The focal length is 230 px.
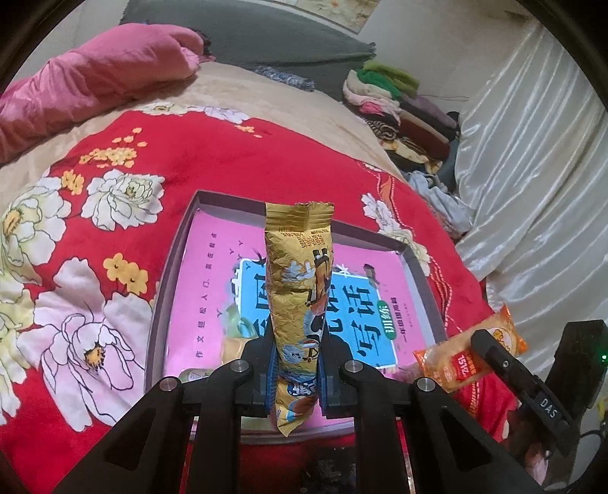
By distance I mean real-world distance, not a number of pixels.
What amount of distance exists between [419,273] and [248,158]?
32.6cm

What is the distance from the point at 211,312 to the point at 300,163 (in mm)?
335

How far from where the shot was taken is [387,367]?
217 mm

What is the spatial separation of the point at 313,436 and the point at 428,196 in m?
1.522

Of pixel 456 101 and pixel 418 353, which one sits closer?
pixel 418 353

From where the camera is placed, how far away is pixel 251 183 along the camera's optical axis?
32.0 cm

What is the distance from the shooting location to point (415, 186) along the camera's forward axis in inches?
53.63

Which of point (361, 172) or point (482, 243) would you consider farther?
point (482, 243)

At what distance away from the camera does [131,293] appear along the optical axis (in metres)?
0.147

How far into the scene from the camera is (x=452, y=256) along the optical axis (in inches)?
17.20

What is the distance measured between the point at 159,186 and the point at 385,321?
309mm

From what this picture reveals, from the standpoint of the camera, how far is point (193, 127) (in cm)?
35.4

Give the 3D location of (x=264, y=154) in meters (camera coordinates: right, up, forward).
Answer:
(-0.063, 0.193, 0.393)

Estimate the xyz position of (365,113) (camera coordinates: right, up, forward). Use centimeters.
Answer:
(45.1, 100.2, 132.3)

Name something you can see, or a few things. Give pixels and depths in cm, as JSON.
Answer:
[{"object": "red flowered blanket", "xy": [114, 160], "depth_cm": 22.6}]

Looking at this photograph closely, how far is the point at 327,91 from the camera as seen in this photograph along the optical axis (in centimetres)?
152.0

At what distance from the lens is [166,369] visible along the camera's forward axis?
14.0 centimetres

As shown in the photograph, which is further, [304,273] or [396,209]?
[396,209]
